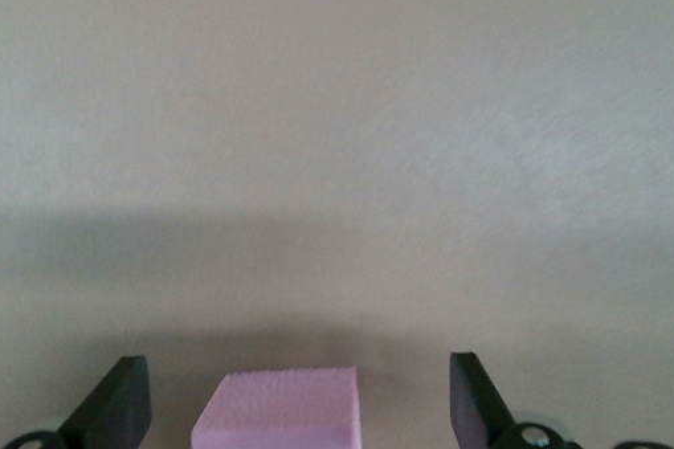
How would you describe where the pink block near <273, 431> is, relative to the fingers, on all three gripper axes?
1. left 10 mm, down 30 mm, forward 9 mm
2. left 10 mm, up 30 mm, forward 9 mm
1. left 10 mm, down 30 mm, forward 9 mm
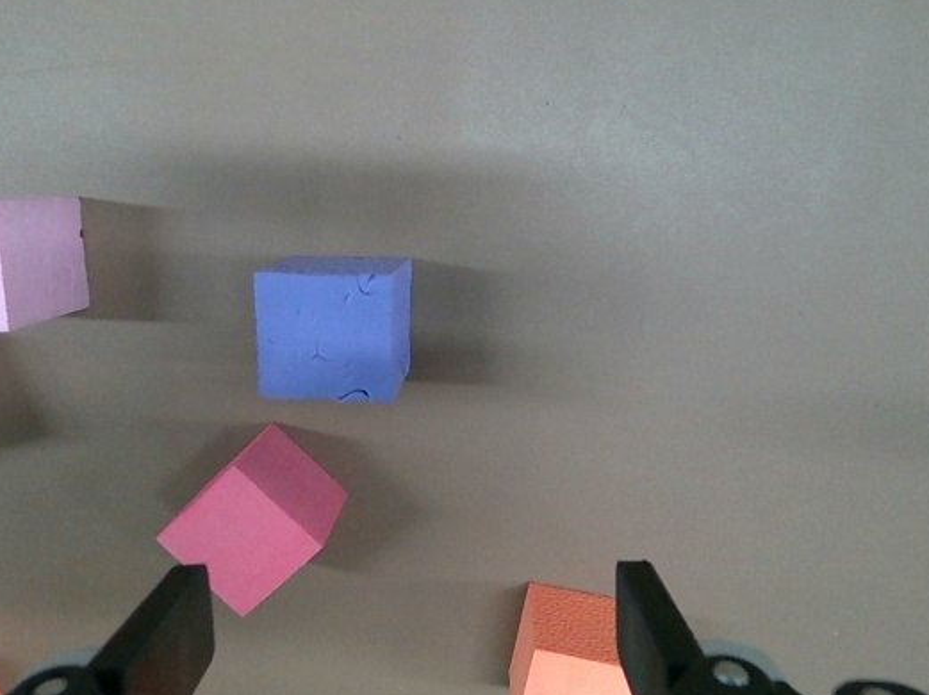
How would you describe where the purple-blue block near <332, 310> is, relative to the fingers, on all three gripper axes?
1. left 44 mm, down 48 mm, forward 149 mm
2. right 44 mm, down 48 mm, forward 149 mm
3. left 44 mm, up 48 mm, forward 149 mm
4. right 44 mm, up 48 mm, forward 149 mm
3. left 44 mm, up 48 mm, forward 149 mm
